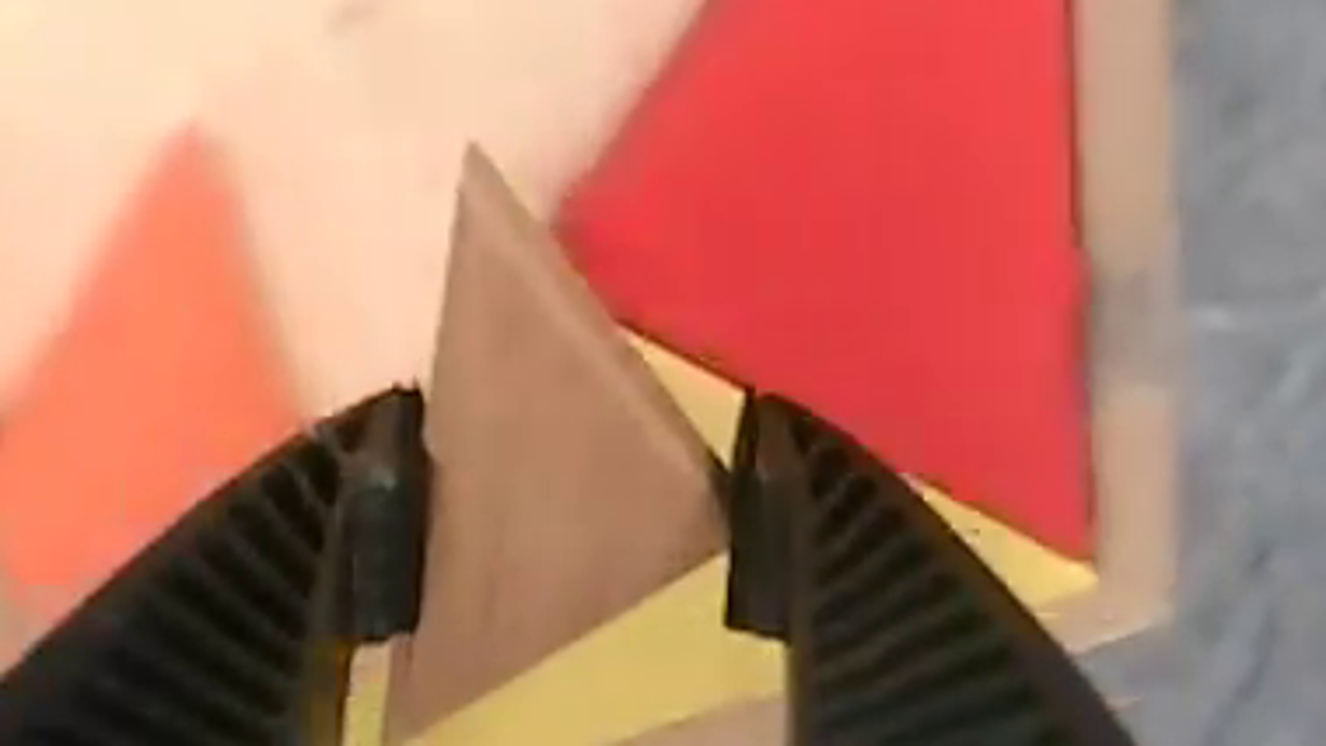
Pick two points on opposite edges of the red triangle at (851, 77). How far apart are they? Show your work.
Physical span ≈ 3.9 cm
Edge pixels: (645, 87), (1072, 67)
Apparent span = √((1072 - 645)² + (87 - 67)²) = 427 px
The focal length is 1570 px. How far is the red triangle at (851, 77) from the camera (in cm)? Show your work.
Distance from the camera = focal length × physical span / apparent span = 1570 × 3.9 / 427 = 14.3 cm
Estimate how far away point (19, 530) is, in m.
0.14
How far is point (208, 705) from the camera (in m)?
0.09
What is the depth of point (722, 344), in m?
0.14
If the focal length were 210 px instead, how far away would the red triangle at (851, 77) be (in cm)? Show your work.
Distance from the camera = focal length × physical span / apparent span = 210 × 3.9 / 427 = 1.9 cm
